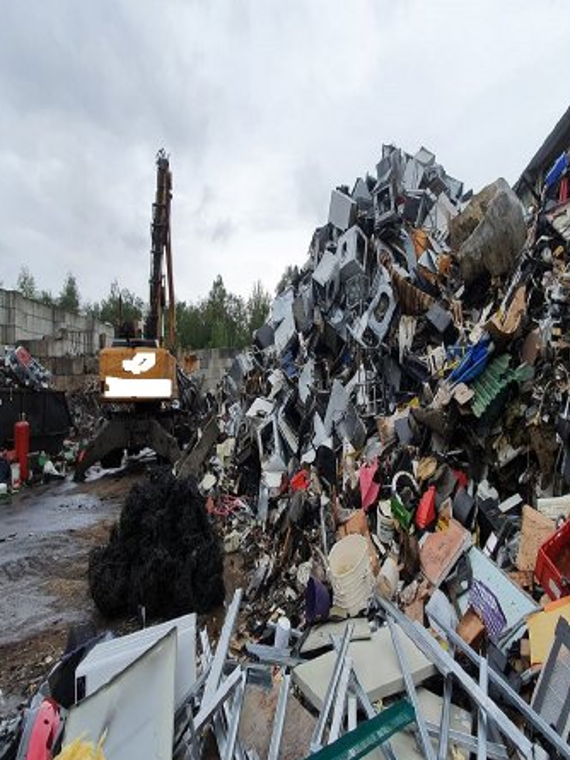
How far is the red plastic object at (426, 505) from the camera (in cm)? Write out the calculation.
Opposite edges: (429, 485), (429, 528)
True size ≈ 29.7 cm
Apparent size = 528 - 485 = 43 px
Focal length ≈ 540 px
Distance = focal length * true size / apparent size = 540 * 29.7 / 43 = 373.0 cm
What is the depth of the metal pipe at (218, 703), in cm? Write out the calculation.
Opposite edges: (244, 671), (193, 727)
True size ≈ 30.4 cm
Apparent size = sqrt((244 - 193)^2 + (727 - 671)^2) = 76 px
Distance = focal length * true size / apparent size = 540 * 30.4 / 76 = 216.0 cm
